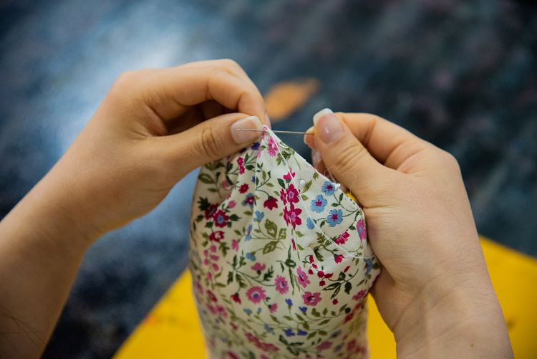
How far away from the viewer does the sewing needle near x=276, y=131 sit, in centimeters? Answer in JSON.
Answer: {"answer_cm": 49.6}
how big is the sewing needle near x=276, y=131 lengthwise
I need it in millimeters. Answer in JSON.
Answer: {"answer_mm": 47}
